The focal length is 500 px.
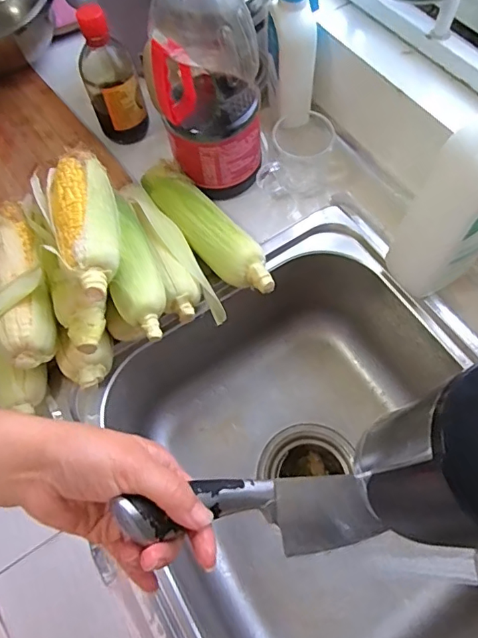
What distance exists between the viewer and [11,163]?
0.652 meters

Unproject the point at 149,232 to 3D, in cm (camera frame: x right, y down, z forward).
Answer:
(-9.8, -9.6, 53.4)

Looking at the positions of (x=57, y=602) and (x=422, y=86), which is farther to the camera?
(x=422, y=86)

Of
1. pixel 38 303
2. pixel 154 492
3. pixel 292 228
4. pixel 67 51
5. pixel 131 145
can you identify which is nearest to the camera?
pixel 154 492

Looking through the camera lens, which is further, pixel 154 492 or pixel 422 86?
pixel 422 86

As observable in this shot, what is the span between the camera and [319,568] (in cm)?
64.3

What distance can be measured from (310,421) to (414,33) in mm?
496

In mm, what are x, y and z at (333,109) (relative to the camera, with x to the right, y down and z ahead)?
(134, -300, 680)

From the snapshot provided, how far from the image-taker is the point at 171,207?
0.567 metres

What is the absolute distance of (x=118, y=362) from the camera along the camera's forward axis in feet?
1.838

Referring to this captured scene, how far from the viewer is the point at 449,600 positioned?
1.900 ft

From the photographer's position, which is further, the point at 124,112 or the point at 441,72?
the point at 124,112

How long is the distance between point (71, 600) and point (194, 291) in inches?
11.88

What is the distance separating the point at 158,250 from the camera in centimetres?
52.2

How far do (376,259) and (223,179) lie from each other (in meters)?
0.208

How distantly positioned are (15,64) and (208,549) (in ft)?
2.259

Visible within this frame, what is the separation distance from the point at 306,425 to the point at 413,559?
193 millimetres

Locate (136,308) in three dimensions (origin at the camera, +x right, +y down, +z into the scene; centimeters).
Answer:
(-9.6, -1.2, 46.8)

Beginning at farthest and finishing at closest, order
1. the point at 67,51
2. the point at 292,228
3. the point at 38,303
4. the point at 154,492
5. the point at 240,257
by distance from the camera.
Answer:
the point at 67,51, the point at 292,228, the point at 240,257, the point at 38,303, the point at 154,492

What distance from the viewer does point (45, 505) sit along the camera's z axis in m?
0.318

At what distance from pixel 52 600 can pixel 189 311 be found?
287 mm

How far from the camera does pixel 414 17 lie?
516mm

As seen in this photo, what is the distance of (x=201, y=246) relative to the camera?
54.7cm
